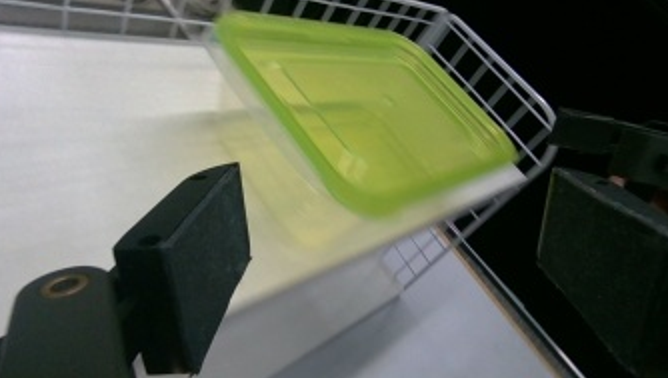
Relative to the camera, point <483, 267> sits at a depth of 23.0 inches.
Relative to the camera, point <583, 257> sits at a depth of 3.5 inches.
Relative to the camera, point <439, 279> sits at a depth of 21.1 inches.
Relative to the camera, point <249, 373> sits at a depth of 13.4 inches.
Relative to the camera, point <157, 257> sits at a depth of 2.9 inches.
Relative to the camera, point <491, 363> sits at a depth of 18.9 inches.
